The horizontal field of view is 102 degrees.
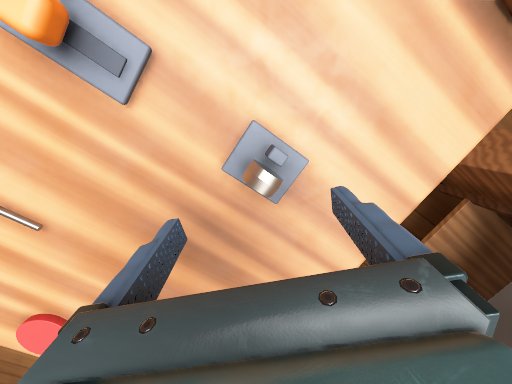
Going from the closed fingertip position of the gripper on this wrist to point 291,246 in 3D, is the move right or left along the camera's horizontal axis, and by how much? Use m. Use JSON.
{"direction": "right", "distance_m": 0.042}

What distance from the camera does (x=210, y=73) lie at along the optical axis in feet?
0.578

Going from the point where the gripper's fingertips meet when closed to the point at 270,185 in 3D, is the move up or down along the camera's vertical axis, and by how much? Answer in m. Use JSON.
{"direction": "up", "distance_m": 0.022}

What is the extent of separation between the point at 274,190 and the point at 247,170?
29 millimetres

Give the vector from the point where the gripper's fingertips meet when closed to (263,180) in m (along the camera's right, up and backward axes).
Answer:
(0.007, 0.026, -0.014)

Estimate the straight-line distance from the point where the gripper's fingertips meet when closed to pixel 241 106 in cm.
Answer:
10.1

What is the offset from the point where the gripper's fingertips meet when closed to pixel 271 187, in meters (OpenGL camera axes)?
(0.013, 0.021, -0.018)

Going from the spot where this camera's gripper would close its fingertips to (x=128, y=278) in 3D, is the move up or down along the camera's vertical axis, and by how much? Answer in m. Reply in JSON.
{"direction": "down", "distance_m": 0.025}

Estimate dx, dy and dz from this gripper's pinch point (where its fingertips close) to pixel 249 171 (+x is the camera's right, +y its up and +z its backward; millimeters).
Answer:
(-5, 34, -20)

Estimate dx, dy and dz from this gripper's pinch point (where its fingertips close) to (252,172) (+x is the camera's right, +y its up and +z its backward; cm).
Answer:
(-0.2, 3.3, -1.7)

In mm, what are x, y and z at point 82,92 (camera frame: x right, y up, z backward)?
(-147, 84, -174)

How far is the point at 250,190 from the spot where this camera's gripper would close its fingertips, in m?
0.064

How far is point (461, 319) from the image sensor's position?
43 mm

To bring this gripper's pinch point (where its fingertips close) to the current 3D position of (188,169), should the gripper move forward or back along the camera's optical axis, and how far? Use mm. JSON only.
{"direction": "forward", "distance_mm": 50}

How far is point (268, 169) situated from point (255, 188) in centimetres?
2.6

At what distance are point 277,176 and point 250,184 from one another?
0.088 feet

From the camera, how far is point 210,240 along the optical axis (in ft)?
0.751

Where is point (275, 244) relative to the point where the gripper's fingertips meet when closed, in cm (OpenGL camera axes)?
(2.3, -4.3, -8.5)

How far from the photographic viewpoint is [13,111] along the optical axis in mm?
175

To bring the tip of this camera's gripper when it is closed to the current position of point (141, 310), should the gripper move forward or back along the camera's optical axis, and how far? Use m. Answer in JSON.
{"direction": "back", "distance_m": 0.088}
